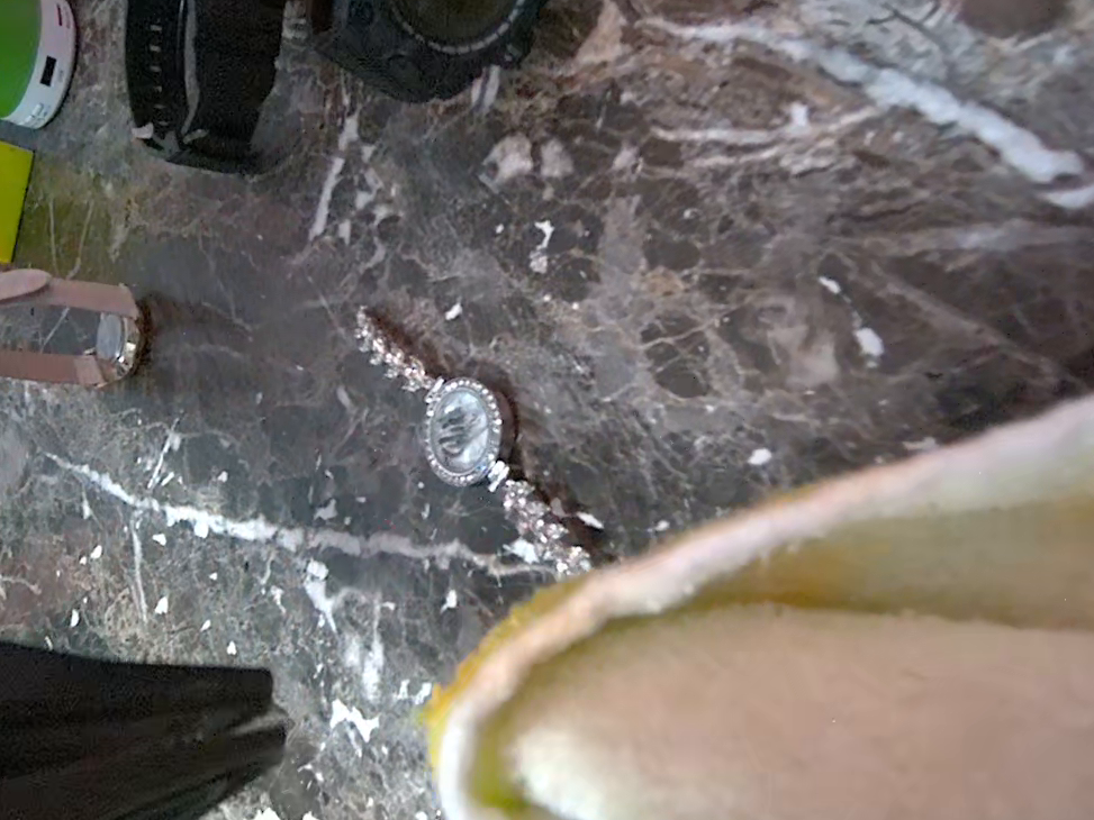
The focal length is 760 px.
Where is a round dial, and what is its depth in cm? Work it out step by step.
Location: (467, 416)
Edges: (466, 379), (466, 484)
Size in pixels = 484 - 379 = 105 px
True size ≈ 2.5 cm
Depth = focal length · true size / size in pixels = 760 · 2.5 / 105 = 18.1 cm
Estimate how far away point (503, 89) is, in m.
0.199
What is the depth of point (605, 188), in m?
0.178
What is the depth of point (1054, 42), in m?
0.127
